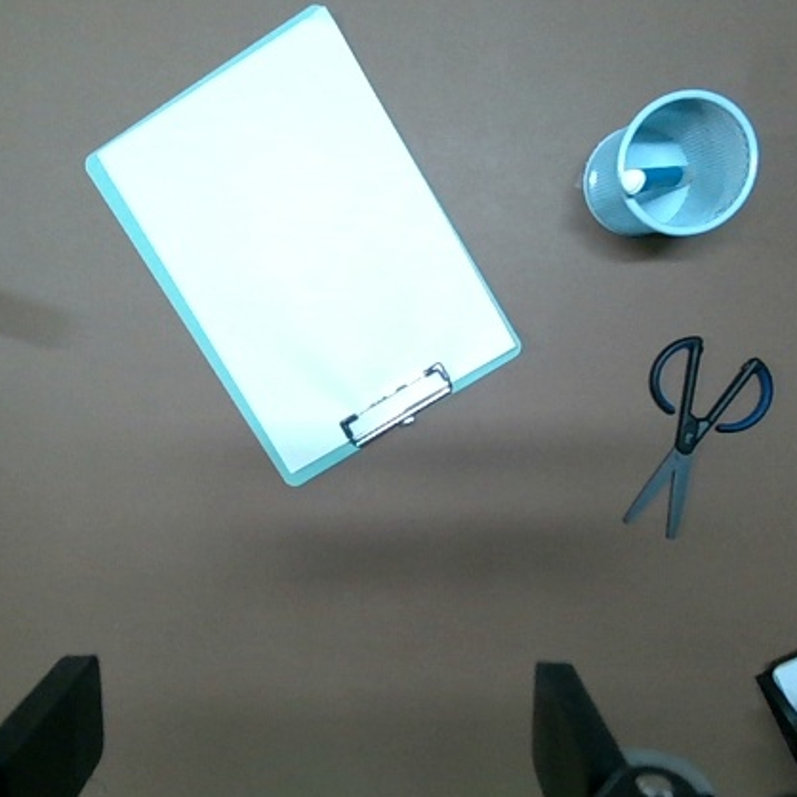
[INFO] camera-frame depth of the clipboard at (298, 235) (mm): 580
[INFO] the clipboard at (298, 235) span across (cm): 22.0
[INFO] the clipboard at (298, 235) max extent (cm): 31.1
